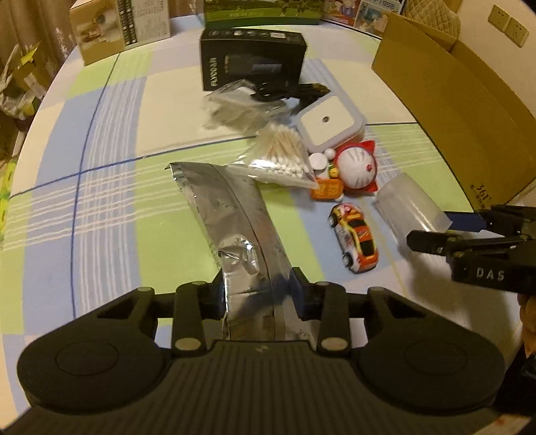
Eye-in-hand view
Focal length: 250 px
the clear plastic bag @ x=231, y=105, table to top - 4.0 cm.
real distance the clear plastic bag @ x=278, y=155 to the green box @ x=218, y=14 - 39.7 cm.
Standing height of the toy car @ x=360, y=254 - 2.3 cm.
